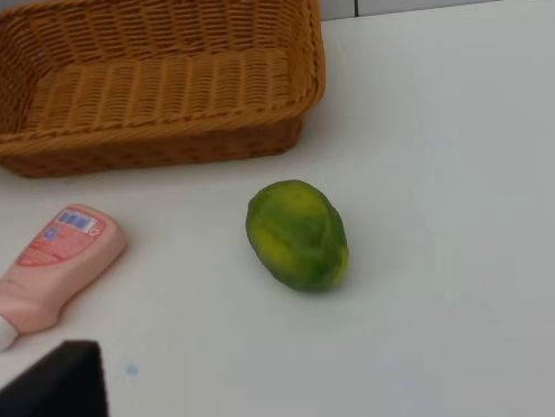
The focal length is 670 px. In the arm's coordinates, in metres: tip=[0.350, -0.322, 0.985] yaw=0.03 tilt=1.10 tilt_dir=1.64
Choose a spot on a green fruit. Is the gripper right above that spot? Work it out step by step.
Green fruit: pixel (297, 235)
Where the gripper would land: below the image
Error right in the image: about -0.030 m
Error up in the image: about 0.203 m
Image right, in the arm's axes = (cos(yaw), sin(yaw)) = (cos(0.03), sin(0.03)) = (1.000, 0.030)
Image up, in the arm's axes = (-sin(yaw), cos(yaw)) = (-0.030, 1.000)
Move = error right * image right + error up * image up = -0.030 * (1.000, 0.030) + 0.203 * (-0.030, 1.000) = (-0.036, 0.202) m
Target = tip + move = (0.350, -0.322) + (-0.036, 0.202) = (0.314, -0.120) m
Distance to move = sqrt((-0.036)^2 + 0.202^2) = 0.205 m
Lined up (within 0.02 m)? 0.205 >= 0.02, so no
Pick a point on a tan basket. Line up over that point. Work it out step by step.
Tan basket: pixel (151, 147)
Where the gripper would land: below the image
Error right in the image: about -0.146 m
Error up in the image: about 0.314 m
Image right, in the arm's axes = (cos(yaw), sin(yaw)) = (cos(0.03), sin(0.03)) = (1.000, 0.030)
Image up, in the arm's axes = (-sin(yaw), cos(yaw)) = (-0.030, 1.000)
Move = error right * image right + error up * image up = -0.146 * (1.000, 0.030) + 0.314 * (-0.030, 1.000) = (-0.155, 0.310) m
Target = tip + move = (0.350, -0.322) + (-0.155, 0.310) = (0.195, -0.012) m
Distance to move = sqrt((-0.155)^2 + 0.310^2) = 0.347 m
Lined up before moving (within 0.02 m)? 0.347 >= 0.02, so no
